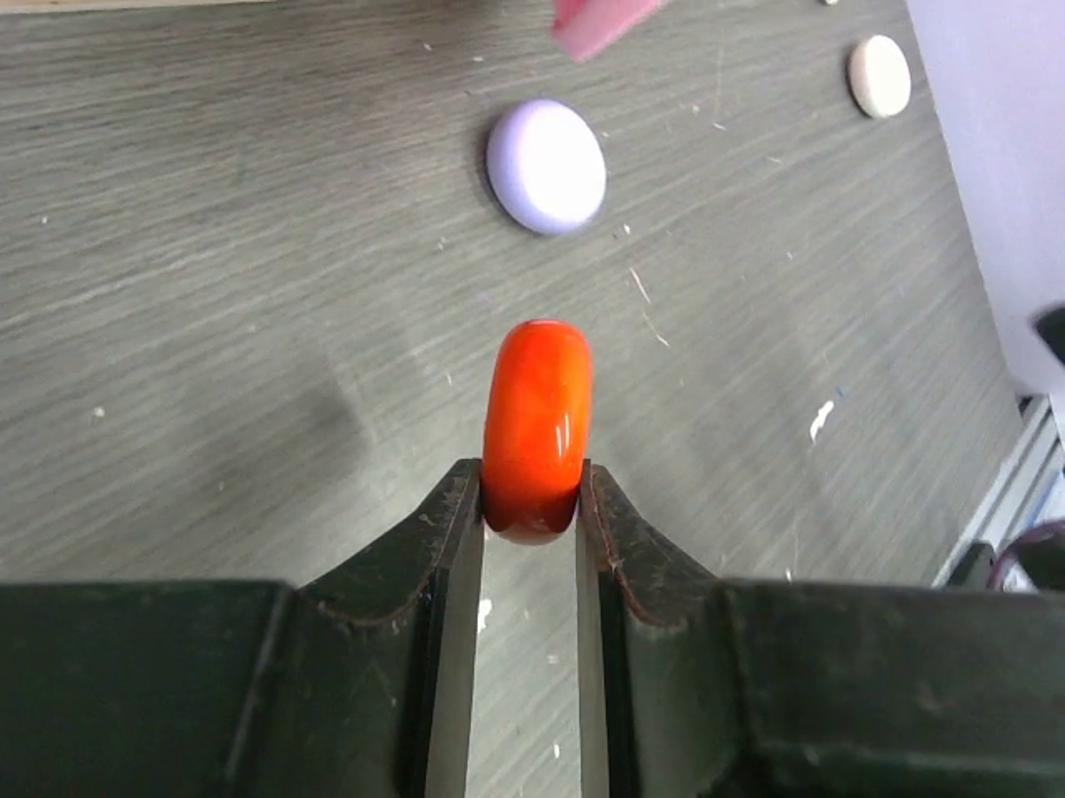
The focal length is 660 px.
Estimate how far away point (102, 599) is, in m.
0.034
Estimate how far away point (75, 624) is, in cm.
3.3
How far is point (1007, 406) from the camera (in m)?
0.532
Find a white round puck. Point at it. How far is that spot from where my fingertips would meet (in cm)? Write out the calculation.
Where the fingertips would meet: pixel (523, 475), depth ≈ 14.9 cm
White round puck: pixel (877, 70), depth ≈ 40.7 cm
Forward = object depth − fingertip depth = 40.7 − 14.9 = 25.8 cm
Right of the fingertips ≈ 22.0 cm
Down from the fingertips ≈ -22.6 cm
Distance = √(forward² + right² + down²) = √(25.8² + 22.0² + (-22.6)²) = 40.7 cm
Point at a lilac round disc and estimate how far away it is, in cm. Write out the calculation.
Location: (544, 157)
Edges: (516, 107), (576, 227)
Apparent span = √((576 − 516)² + (227 − 107)²) = 134 px
Real span ≈ 4.7 cm
Distance = focal length × real span / apparent span = 660 × 4.7 / 134 = 23.1 cm
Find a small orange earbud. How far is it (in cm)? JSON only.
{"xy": [538, 423], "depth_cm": 12.2}
